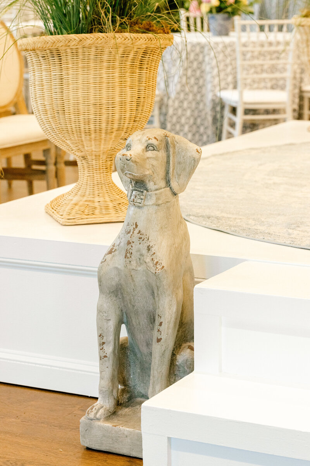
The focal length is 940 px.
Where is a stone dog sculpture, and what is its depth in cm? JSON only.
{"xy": [146, 275], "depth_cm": 236.0}
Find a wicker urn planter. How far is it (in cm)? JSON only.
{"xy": [92, 110], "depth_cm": 265.6}
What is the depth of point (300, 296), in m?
2.270
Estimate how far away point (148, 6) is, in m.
2.654
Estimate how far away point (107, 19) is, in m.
2.619
